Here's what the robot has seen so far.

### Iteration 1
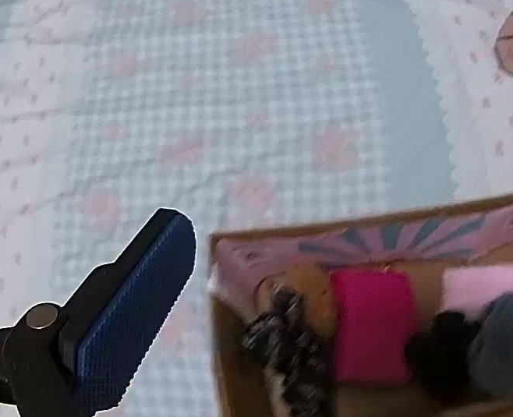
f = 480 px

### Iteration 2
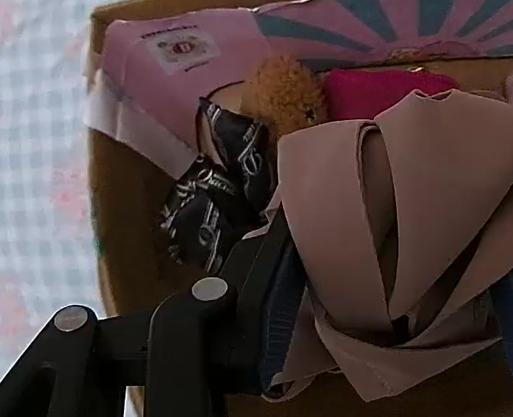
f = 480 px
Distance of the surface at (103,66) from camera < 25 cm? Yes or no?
yes
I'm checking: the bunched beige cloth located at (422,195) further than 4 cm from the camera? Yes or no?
yes
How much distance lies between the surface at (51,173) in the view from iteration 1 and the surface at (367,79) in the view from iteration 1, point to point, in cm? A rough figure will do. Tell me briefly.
About 41 cm apart.
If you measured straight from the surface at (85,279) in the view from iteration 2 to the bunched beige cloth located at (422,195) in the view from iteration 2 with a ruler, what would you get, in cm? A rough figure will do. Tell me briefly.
Close to 26 cm.
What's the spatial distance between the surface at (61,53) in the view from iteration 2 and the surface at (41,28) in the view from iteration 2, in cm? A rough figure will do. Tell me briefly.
approx 3 cm
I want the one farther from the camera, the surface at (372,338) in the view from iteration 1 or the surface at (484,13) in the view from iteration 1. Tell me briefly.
The surface at (484,13) in the view from iteration 1 is deeper.
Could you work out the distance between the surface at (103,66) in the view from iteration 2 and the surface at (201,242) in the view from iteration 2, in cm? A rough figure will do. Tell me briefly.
Around 9 cm.
